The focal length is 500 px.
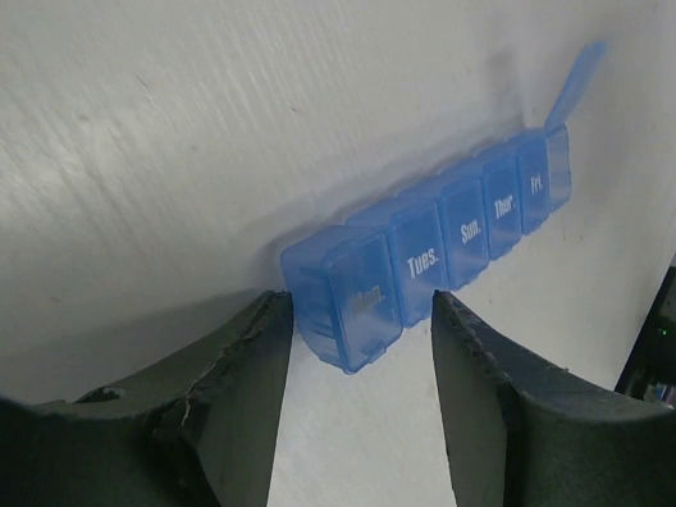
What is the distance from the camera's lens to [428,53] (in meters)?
0.190

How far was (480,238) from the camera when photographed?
0.191 metres

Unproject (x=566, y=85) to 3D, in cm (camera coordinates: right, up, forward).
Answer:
(13.1, 9.7, 27.9)

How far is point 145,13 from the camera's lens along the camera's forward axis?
0.384 feet

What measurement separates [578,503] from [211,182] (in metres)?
0.110

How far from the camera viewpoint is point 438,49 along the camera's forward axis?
0.638 feet

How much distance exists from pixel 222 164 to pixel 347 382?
0.295 ft

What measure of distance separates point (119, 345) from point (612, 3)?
1.178 ft

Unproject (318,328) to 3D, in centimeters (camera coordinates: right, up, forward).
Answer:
(-0.6, -2.2, 14.8)

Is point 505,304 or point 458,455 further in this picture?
point 505,304

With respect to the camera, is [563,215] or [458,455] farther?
[563,215]

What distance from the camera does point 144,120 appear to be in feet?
0.393

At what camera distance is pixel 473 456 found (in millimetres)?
90

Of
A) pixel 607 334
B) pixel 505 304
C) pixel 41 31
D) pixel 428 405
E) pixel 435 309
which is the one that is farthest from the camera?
pixel 607 334

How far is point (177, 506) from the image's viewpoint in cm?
6.9

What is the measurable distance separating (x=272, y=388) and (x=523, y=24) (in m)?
0.214

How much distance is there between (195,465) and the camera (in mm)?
71

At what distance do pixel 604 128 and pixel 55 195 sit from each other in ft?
1.111

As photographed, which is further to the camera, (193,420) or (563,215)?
(563,215)

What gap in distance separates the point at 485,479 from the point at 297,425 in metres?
0.096

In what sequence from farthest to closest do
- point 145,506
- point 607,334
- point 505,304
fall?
point 607,334 > point 505,304 > point 145,506

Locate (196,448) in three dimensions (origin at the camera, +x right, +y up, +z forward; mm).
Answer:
(-20, -27, 71)

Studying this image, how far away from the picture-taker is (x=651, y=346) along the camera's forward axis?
0.460m
